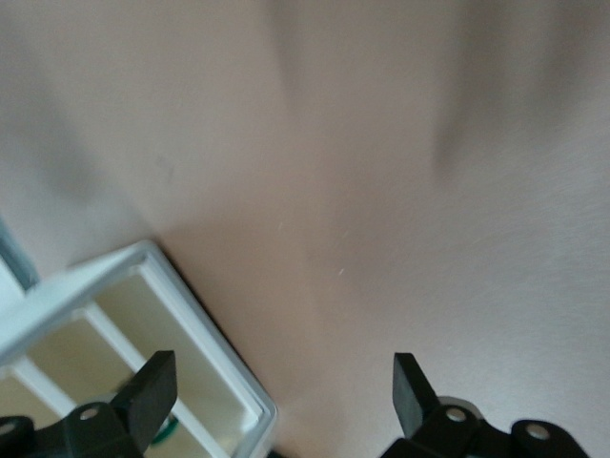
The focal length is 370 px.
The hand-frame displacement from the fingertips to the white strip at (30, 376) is 8.8 inches left, 2.8 inches down and 5.4 inches forward.
